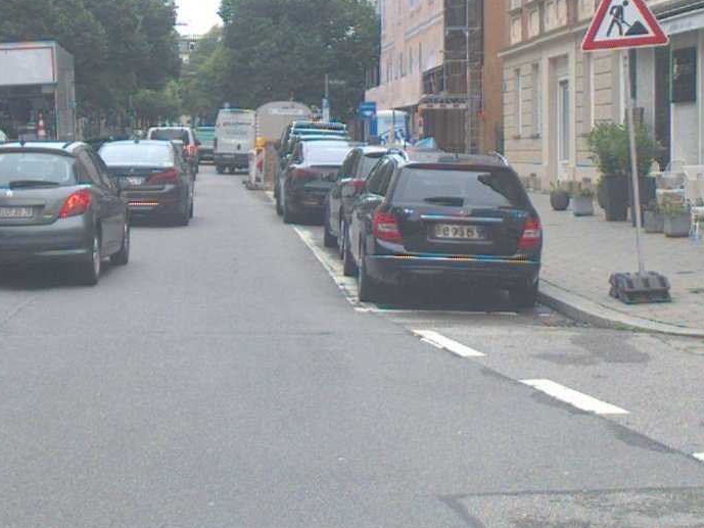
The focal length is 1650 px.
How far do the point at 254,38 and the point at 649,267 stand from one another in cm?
5810

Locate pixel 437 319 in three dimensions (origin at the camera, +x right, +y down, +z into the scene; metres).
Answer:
(0.76, 0.46, 14.76)

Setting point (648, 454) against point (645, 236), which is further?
point (645, 236)

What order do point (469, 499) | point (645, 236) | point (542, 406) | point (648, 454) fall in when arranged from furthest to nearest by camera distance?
point (645, 236) > point (542, 406) > point (648, 454) > point (469, 499)

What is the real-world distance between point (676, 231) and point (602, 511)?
17317mm

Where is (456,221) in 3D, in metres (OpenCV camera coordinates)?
(0.97, -0.39, 15.43)

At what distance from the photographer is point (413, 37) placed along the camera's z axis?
58.9m

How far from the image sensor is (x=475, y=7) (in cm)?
5411

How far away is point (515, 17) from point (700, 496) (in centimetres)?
3951

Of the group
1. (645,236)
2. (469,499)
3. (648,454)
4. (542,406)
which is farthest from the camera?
(645,236)

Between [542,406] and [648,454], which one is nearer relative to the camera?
[648,454]

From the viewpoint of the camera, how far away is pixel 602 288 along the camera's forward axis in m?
16.6

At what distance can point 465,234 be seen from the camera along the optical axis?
15.4 metres

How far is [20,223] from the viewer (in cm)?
1678

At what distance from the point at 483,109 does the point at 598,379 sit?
40355 millimetres

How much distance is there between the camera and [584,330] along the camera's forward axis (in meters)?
13.8

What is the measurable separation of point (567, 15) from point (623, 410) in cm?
2982

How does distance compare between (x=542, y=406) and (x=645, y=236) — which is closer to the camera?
(x=542, y=406)

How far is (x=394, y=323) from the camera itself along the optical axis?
1420cm

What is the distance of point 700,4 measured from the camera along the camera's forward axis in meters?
28.3

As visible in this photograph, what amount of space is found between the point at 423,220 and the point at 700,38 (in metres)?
14.4

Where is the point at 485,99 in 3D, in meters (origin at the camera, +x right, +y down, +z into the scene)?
(4.13, -4.84, 50.81)

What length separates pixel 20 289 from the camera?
56.1ft
